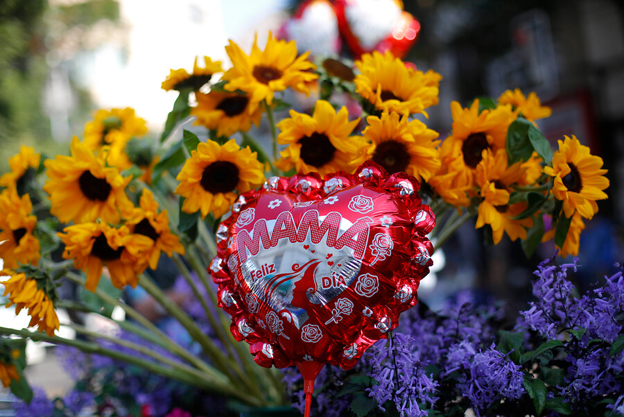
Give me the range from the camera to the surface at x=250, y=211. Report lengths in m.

It's about 0.792 m away.

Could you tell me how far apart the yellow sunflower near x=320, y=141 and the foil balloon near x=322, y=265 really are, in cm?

My estimate is 17.9 cm.

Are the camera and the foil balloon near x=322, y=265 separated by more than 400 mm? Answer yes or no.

yes

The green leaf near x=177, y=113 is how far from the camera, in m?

0.921 m from the camera.

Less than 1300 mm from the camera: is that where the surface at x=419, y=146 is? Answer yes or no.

yes

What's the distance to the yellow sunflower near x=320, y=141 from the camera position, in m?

Around 0.840 m.

